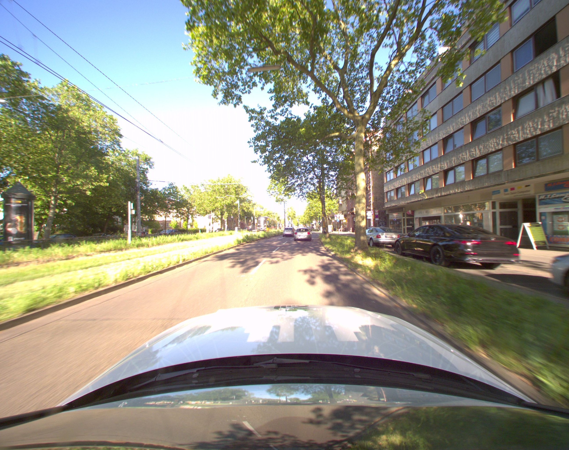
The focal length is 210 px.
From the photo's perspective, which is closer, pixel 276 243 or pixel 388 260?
pixel 388 260

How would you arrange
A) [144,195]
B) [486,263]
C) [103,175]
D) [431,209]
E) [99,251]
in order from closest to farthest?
[486,263]
[99,251]
[431,209]
[103,175]
[144,195]

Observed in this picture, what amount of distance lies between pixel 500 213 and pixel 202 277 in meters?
18.3

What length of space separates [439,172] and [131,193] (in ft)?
128

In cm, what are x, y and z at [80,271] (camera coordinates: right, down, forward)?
(-678, 154, 693)

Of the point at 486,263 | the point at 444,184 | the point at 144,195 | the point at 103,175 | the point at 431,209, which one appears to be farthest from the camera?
the point at 144,195

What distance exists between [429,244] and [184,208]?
48904 mm

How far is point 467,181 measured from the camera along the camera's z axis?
1609 cm

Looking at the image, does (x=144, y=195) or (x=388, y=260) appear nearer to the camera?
(x=388, y=260)

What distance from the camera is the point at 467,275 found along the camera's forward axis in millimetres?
5477

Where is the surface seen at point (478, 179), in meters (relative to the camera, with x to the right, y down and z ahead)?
(13.54, -3.08, 15.19)

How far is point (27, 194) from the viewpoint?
645 inches

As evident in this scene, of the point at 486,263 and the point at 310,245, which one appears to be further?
the point at 310,245

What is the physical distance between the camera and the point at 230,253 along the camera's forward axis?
12518 mm

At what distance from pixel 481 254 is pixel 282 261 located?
6642 mm

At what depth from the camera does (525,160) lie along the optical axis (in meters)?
12.8

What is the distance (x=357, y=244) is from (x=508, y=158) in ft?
38.1

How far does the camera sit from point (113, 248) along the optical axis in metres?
13.7

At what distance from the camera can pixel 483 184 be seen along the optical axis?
579 inches

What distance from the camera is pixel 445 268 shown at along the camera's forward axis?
21.8 feet

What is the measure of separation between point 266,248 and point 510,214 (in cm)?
1628

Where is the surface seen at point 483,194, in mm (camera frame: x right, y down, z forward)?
(13700, -2053, 14943)

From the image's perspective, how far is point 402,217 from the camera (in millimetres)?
26222
